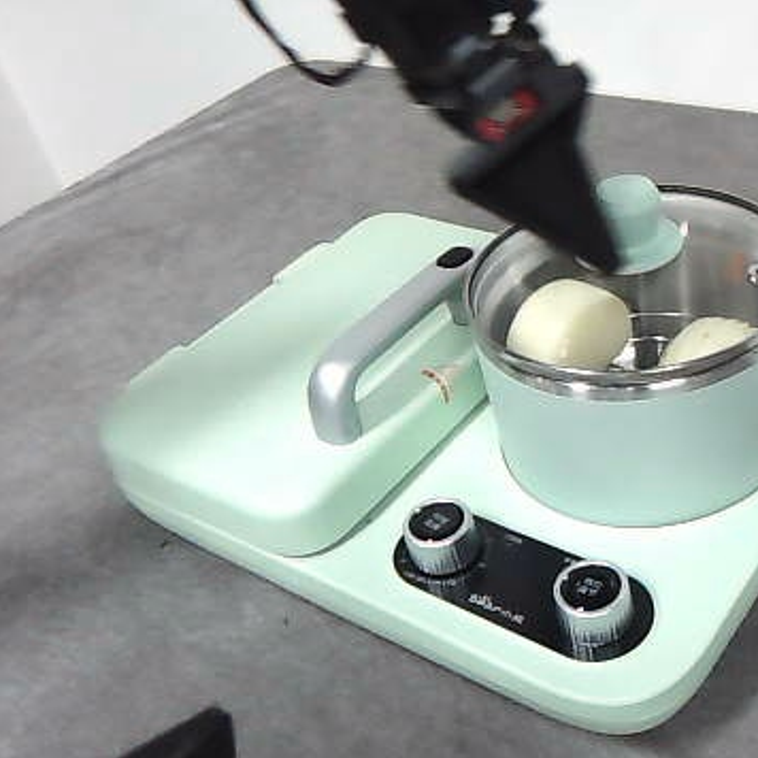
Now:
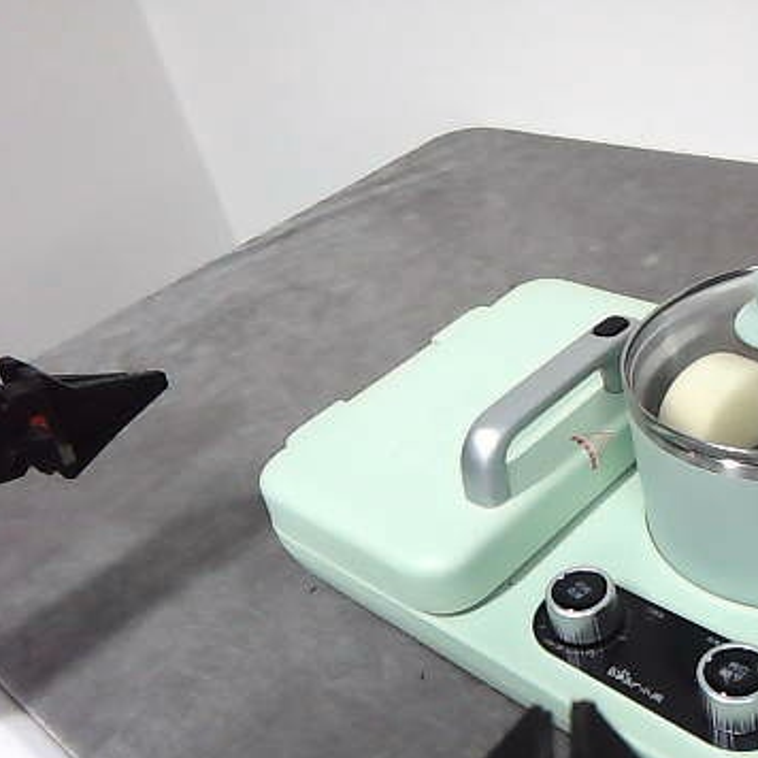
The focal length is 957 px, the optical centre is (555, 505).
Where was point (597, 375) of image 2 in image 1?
[443, 307]
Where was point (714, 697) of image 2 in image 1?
[571, 613]
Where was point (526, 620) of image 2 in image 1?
[387, 556]
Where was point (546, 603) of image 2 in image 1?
[404, 537]
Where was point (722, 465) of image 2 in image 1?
[570, 388]
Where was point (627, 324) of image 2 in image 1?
[470, 255]
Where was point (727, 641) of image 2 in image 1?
[581, 560]
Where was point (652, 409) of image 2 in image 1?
[499, 339]
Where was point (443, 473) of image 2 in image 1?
[292, 414]
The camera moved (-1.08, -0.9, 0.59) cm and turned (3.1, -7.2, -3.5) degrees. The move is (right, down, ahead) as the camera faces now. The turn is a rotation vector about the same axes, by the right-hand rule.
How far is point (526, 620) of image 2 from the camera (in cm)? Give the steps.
Same point in image 1: (387, 556)
Lens distortion: small
Corrected for the turn = (387, 556) rotated by (-3.1, 7.2, 3.5) degrees = (504, 600)
Disparity in x = 504 - 526 = -22 px
Pixels from centre = 504 - 555 = -51 px
Depth = (focal length * move right - pixels from centre * move ahead) / disparity = (957 * (-1.08) - (-51) * 0.59) / (-22) = (-1033.56 - (-30.09)) / (-22) = -1003.47 / (-22) = 45.6 cm
